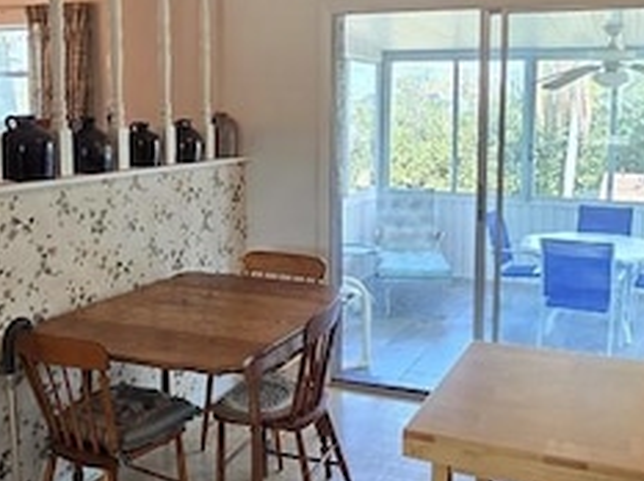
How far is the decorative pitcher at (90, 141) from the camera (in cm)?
304.1
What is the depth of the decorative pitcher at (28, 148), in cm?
274.6
